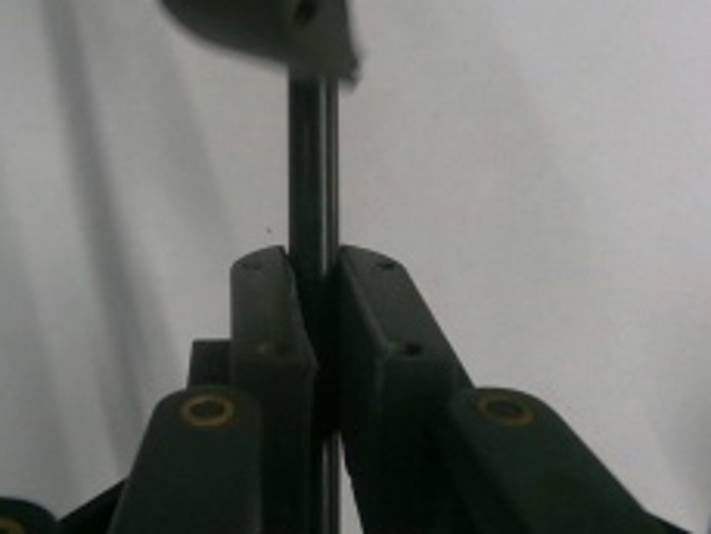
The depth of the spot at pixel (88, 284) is 14 centimetres.
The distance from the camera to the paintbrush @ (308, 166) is 9 centimetres.
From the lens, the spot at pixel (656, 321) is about 22 centimetres away.
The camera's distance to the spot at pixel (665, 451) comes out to 20 centimetres.
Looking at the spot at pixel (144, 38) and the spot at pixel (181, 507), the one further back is the spot at pixel (144, 38).
